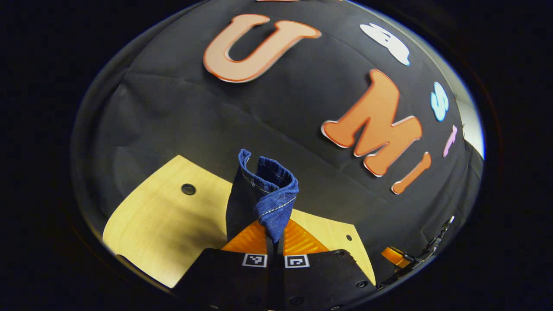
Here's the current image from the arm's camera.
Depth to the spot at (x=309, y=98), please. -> 34.5 centimetres.
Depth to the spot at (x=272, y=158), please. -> 49.0 centimetres.
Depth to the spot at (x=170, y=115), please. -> 41.1 centimetres.
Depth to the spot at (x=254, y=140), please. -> 45.3 centimetres.
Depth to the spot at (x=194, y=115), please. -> 41.5 centimetres.
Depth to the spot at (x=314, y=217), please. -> 68.9 centimetres.
